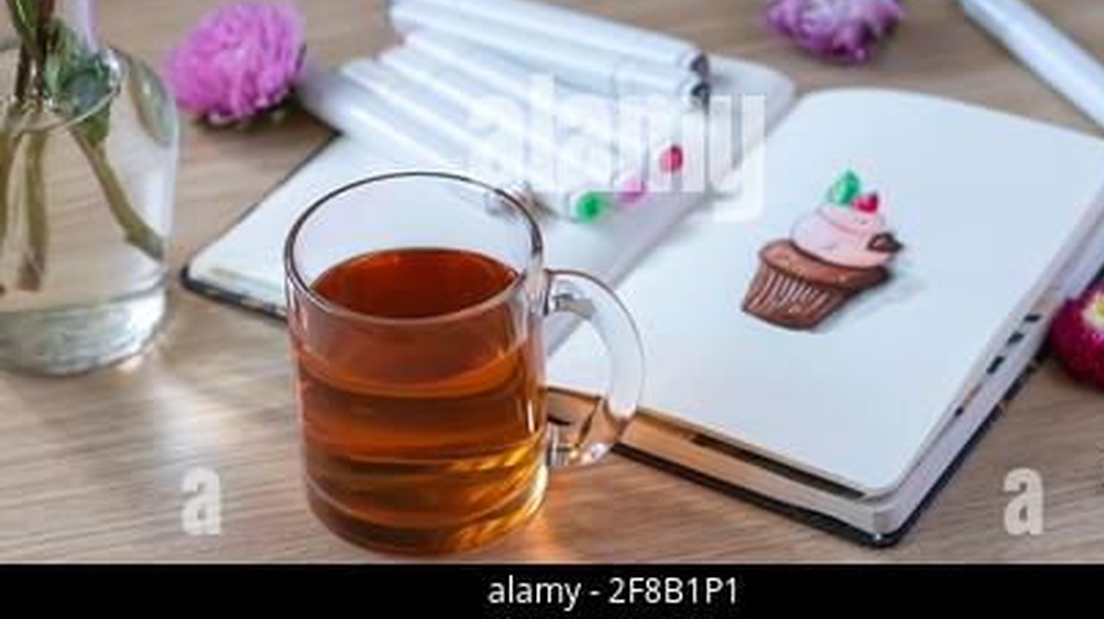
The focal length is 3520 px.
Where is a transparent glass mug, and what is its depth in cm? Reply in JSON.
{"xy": [436, 362], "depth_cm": 93.6}
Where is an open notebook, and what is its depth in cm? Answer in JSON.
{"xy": [809, 291], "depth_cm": 103.2}
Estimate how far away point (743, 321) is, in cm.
102.5
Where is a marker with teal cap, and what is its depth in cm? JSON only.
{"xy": [1086, 83], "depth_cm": 114.1}
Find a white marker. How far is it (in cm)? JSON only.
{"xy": [552, 23], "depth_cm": 114.3}
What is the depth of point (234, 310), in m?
1.064
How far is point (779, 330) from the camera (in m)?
1.021
